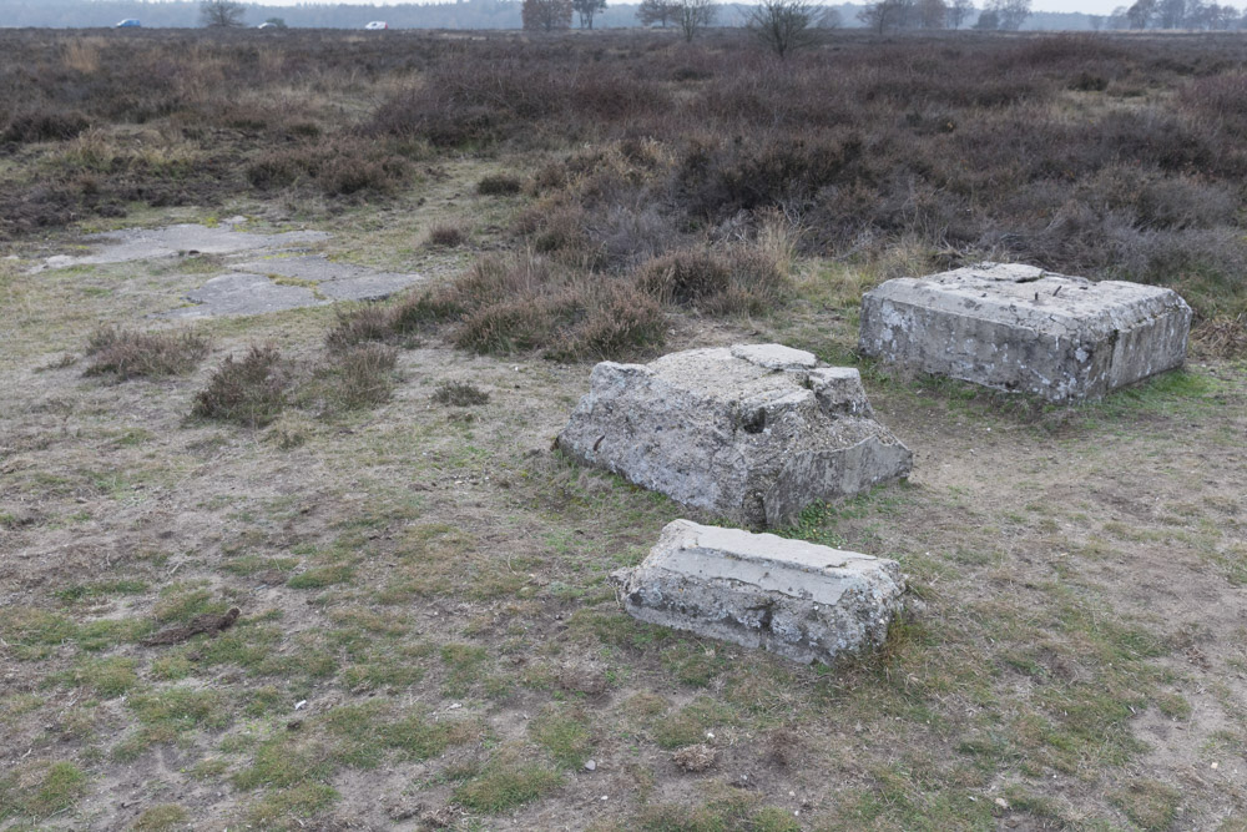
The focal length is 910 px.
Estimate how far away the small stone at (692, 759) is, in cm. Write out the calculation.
Edges: (671, 758), (717, 758)
Physical size ~ 14.5 cm
Size in pixels = 717 - 671 = 46 px
Distance = focal length * physical size / size in pixels = 910 * 14.5 / 46 = 286.8 cm
